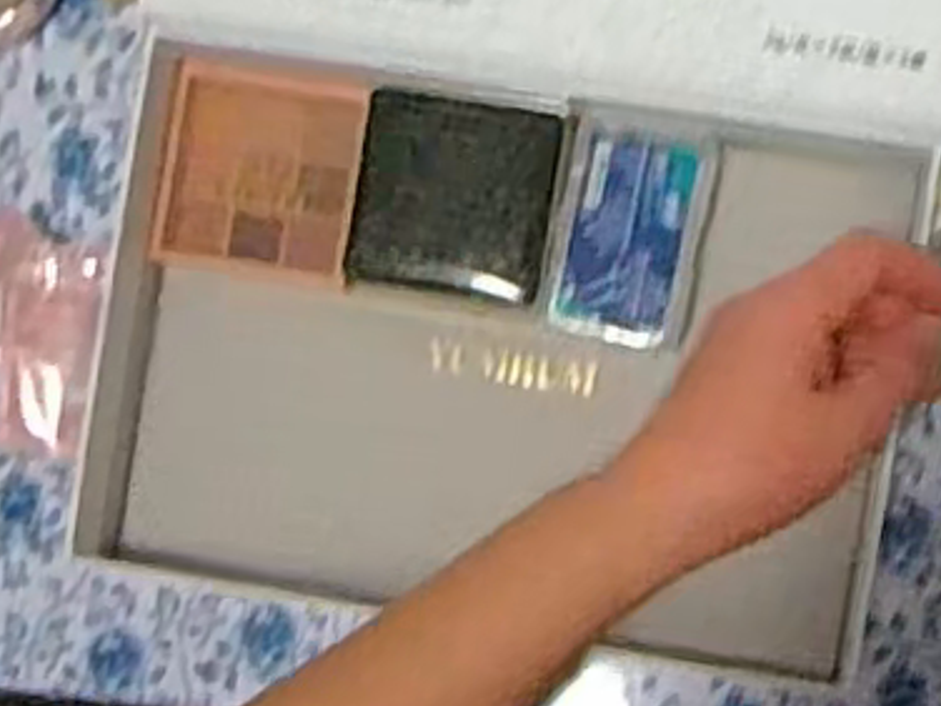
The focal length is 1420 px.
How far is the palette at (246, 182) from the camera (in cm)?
51.2
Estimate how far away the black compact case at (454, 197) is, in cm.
50.9
